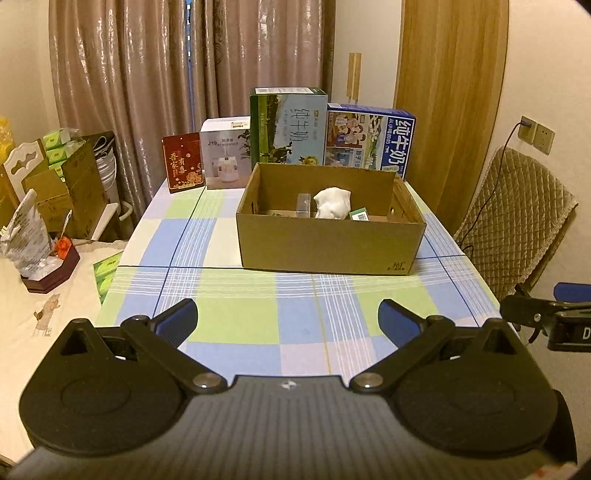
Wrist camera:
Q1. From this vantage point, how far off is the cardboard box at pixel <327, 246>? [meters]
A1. About 0.491 m.

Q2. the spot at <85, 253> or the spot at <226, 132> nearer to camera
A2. The spot at <226, 132>.

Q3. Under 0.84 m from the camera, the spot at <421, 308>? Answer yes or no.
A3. Yes.

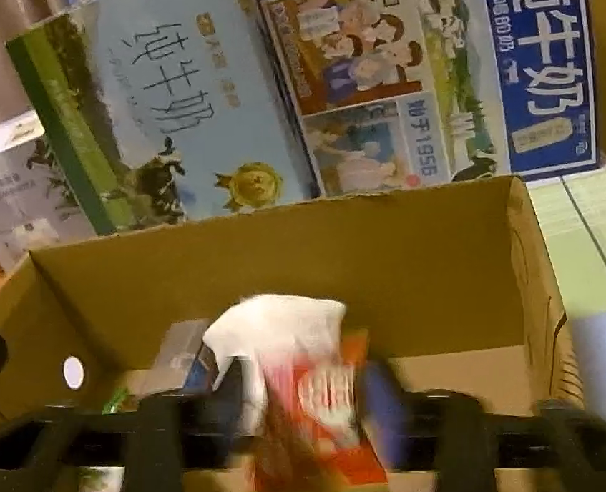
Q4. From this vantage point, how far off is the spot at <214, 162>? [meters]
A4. About 0.458 m.

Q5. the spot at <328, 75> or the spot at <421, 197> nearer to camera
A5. The spot at <421, 197>.

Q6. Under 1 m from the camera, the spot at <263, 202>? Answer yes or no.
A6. Yes.

